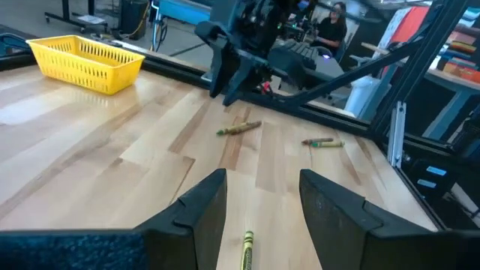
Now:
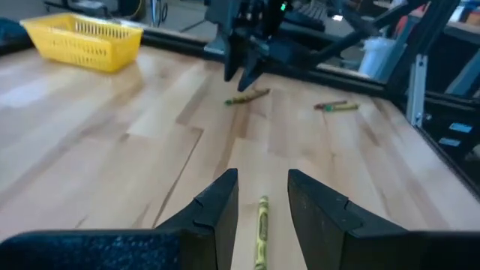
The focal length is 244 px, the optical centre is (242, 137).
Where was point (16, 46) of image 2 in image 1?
[18, 62]
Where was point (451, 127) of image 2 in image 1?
[428, 169]
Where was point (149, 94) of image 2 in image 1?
[145, 120]
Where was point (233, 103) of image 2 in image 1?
[225, 133]
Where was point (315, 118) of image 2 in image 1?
[302, 154]
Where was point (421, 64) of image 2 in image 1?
[401, 110]
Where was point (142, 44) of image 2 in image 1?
[141, 69]
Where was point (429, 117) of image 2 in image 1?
[408, 158]
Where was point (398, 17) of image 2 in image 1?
[381, 66]
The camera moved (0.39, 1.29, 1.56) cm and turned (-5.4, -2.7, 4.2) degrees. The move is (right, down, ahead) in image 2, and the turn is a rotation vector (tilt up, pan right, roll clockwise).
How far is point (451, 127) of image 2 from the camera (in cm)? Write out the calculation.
Match in image 1: (428, 169)
Lens distortion: small
With the camera's turn undone = (428, 169) rotated by (5.4, 2.7, -4.2) degrees = (447, 132)
Parallax in y = 132 − 127 = 5 px, too small to triangulate
Depth ≈ 55.0 cm
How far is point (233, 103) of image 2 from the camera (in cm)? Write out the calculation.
Match in image 1: (225, 133)
Lens distortion: small
With the camera's turn undone = (225, 133) rotated by (5.4, 2.7, -4.2) degrees = (235, 111)
Parallax in y = 111 − 103 = 8 px, too small to triangulate
Depth ≈ 40.3 cm
